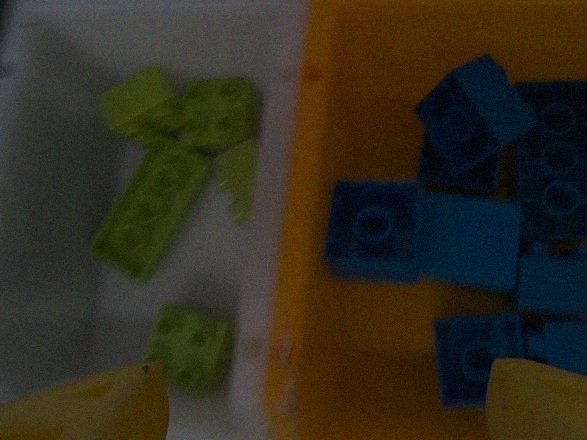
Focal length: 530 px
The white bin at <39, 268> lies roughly seven inches from the fingertips.
